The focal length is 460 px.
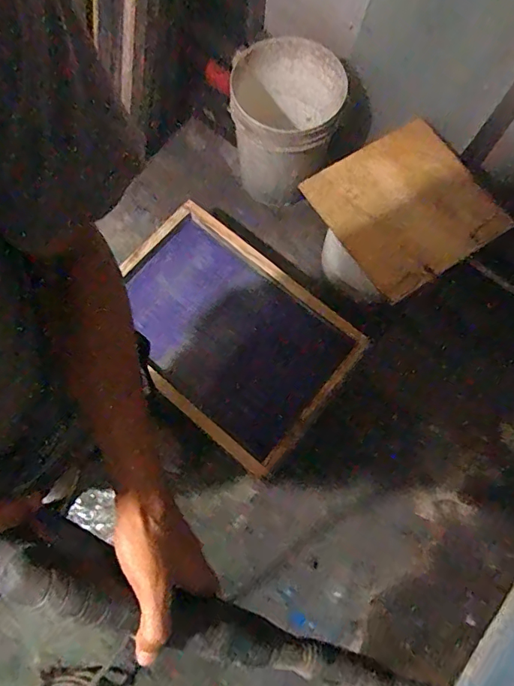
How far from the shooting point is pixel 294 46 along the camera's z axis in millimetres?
1152

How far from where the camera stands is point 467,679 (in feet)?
3.75

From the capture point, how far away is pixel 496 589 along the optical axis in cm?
124.8

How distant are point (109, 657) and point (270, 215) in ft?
4.19

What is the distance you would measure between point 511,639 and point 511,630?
2.0 centimetres

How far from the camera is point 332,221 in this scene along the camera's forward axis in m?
1.09

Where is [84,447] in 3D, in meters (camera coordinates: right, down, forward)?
(-0.146, 0.088, 0.396)

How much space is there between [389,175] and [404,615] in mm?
1148

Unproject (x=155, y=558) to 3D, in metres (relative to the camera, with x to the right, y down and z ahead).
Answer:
(-0.075, 0.159, 0.353)

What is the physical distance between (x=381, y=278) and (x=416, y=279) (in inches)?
3.11

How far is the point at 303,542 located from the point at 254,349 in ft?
1.75

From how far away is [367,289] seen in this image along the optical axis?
124.7 cm

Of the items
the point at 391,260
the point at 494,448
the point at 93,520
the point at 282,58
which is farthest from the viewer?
the point at 494,448

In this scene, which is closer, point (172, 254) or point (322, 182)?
point (322, 182)

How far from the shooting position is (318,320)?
49.68 inches

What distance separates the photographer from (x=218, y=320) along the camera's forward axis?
50.67 inches

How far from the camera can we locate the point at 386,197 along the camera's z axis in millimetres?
1094

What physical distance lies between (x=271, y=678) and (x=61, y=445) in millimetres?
1098

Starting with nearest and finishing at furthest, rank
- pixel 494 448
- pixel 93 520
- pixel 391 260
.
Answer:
pixel 93 520 → pixel 391 260 → pixel 494 448

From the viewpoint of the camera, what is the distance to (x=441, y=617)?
1.25 metres

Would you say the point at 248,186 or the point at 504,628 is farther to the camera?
the point at 248,186

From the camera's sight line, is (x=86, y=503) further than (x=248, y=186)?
No

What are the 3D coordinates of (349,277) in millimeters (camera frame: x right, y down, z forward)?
(259, -187, 1286)
